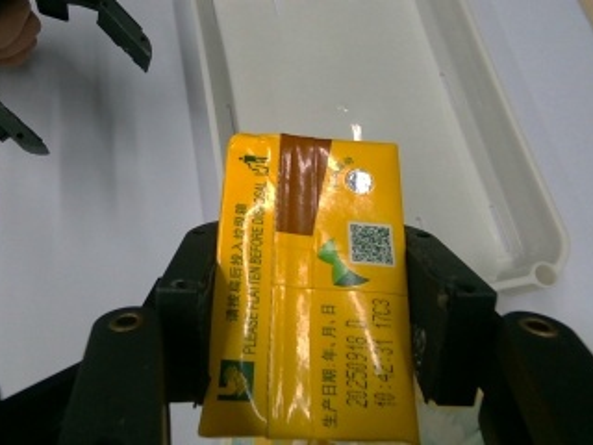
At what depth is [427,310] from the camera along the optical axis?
0.256ft

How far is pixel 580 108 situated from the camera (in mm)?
338

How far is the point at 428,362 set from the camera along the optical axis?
7.8 cm

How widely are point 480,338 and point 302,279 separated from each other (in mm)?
34

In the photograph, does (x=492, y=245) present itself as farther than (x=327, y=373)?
Yes

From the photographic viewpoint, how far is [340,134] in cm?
31.4

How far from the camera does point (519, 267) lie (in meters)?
0.278

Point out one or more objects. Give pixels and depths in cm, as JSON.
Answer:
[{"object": "yellow drink carton", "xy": [315, 286], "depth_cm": 8.3}]

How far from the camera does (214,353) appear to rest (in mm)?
77

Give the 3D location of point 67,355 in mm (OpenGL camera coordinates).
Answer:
(-148, -86, -249)

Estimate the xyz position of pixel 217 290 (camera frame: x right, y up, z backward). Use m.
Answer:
(-0.016, -0.014, -0.082)

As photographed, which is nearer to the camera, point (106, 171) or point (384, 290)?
point (384, 290)

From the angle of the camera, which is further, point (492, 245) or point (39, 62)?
point (39, 62)

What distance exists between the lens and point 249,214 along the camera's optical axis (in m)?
0.088

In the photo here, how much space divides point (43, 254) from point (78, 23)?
209mm

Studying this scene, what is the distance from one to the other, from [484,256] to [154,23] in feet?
1.068

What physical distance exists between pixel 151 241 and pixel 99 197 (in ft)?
0.176

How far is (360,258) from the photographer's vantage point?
0.086 meters
